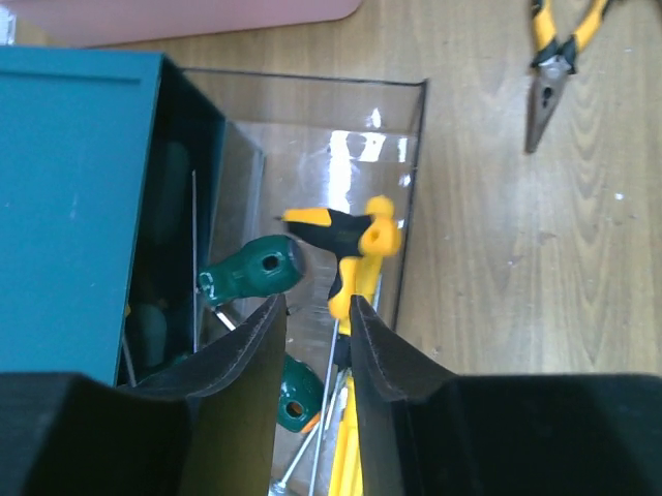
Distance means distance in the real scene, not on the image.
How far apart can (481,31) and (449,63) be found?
0.037m

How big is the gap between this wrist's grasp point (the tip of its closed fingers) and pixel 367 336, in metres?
0.051

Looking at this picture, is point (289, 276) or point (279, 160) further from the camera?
point (279, 160)

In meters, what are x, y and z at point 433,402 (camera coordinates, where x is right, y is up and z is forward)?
(0.009, -0.013, 0.035)

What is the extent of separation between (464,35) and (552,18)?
0.227 ft

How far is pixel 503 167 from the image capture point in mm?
319

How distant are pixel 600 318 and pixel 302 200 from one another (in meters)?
0.249

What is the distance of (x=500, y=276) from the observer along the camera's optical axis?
1.035 ft

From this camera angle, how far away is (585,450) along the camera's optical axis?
2.9 cm

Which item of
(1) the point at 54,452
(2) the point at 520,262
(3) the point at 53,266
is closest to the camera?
(1) the point at 54,452

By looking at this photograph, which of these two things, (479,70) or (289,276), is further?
(479,70)

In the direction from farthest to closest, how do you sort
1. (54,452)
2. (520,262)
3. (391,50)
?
1. (391,50)
2. (520,262)
3. (54,452)

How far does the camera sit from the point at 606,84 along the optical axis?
0.312 m

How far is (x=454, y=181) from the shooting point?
32.4 cm

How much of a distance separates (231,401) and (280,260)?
150 mm

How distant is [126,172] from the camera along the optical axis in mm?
188

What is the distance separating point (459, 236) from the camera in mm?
321

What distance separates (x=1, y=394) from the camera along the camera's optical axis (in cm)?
3.3

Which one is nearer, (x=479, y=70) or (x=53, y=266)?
(x=53, y=266)

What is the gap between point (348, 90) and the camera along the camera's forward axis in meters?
0.340

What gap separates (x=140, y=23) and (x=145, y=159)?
0.725 feet

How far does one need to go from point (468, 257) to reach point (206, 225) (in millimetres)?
198

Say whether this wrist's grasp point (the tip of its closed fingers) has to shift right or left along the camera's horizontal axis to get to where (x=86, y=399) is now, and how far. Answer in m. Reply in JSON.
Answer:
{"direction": "left", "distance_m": 0.016}

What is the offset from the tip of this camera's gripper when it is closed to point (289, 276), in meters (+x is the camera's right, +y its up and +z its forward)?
(-0.018, 0.006, 0.073)

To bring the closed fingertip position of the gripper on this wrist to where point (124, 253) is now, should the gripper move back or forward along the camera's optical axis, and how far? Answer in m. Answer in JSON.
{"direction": "forward", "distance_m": 0.036}

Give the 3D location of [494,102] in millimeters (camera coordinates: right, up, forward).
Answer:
(130, 121, 323)

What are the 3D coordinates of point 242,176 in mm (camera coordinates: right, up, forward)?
(-76, 64, 337)
